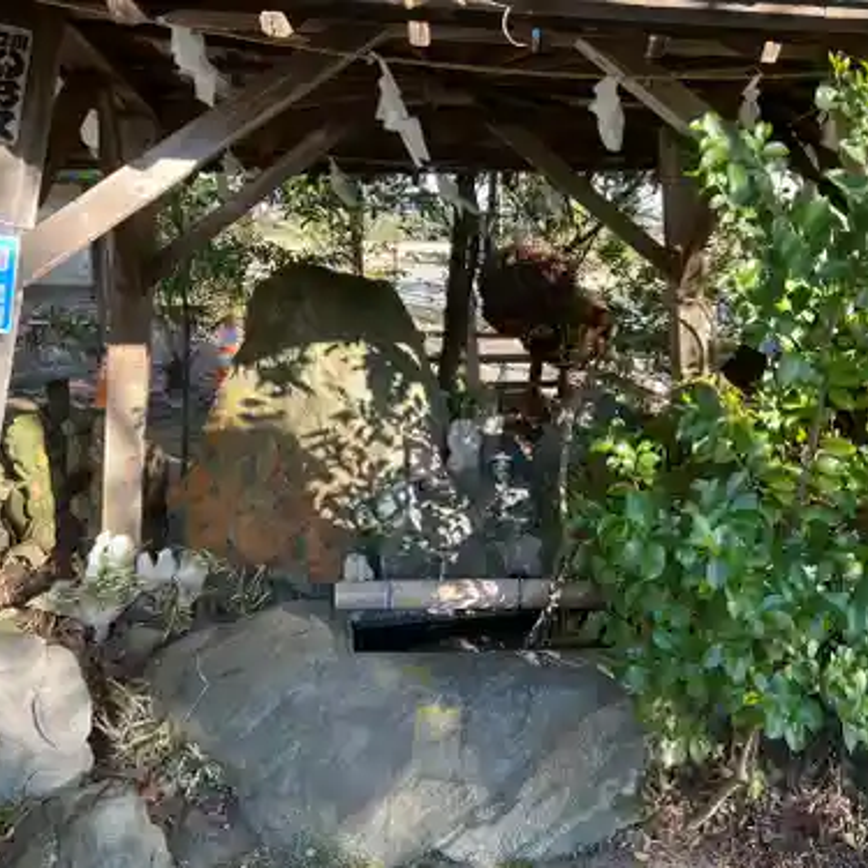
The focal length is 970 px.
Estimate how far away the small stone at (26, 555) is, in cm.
448.4
